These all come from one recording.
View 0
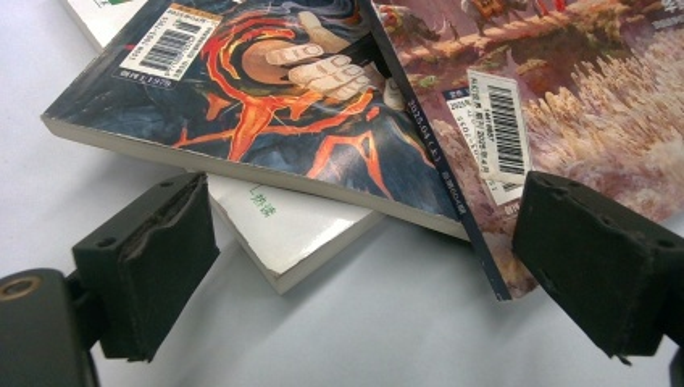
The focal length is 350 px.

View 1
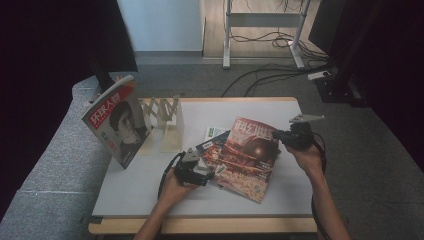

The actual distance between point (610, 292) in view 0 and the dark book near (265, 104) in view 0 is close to 10.0cm.
